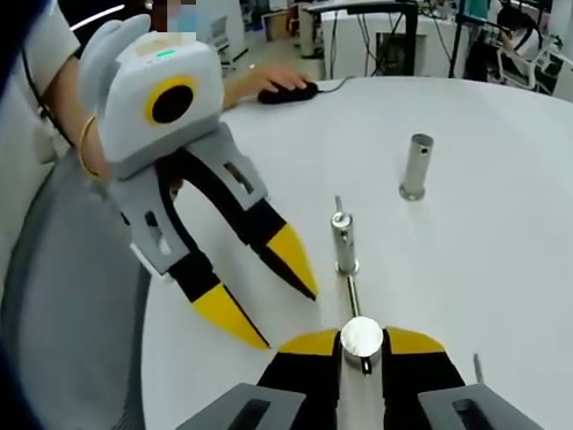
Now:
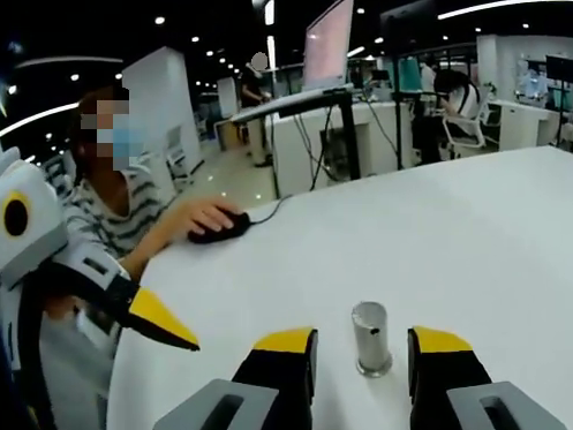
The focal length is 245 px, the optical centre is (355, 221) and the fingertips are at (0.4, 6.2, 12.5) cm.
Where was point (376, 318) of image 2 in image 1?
[425, 144]
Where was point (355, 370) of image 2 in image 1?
[397, 192]
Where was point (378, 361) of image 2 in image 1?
[416, 188]
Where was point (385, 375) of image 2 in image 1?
[419, 201]
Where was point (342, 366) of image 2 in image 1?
[386, 189]
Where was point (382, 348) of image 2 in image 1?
[422, 176]
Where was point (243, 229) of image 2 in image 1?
[311, 95]
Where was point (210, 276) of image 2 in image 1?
[277, 130]
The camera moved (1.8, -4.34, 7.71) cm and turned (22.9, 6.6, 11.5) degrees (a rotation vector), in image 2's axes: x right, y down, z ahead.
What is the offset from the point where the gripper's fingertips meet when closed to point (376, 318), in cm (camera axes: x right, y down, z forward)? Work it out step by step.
In image 1: (425, 144)
Lens distortion: too large to triangulate
Depth by eye ≈ 12.1 cm
Right of the camera ≈ 1.1 cm
Down from the camera ≈ 5.1 cm
From the fingertips = (right, down, depth) − fingertips = (1.1, 5.1, 12.1) − (0.4, 6.2, 12.5) = (0.7, -1.1, -0.4) cm
Between the fingers? maybe
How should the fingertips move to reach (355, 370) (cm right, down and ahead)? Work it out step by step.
In image 1: (397, 192)
Lens distortion: too large to triangulate
Depth by eye ≈ 15.3 cm
Right of the camera ≈ 0.0 cm
Down from the camera ≈ 10.8 cm
From the fingertips = (right, down, depth) − fingertips = (0.0, 10.8, 15.3) − (0.4, 6.2, 12.5) = (-0.4, 4.6, 2.8) cm
Between the fingers? no
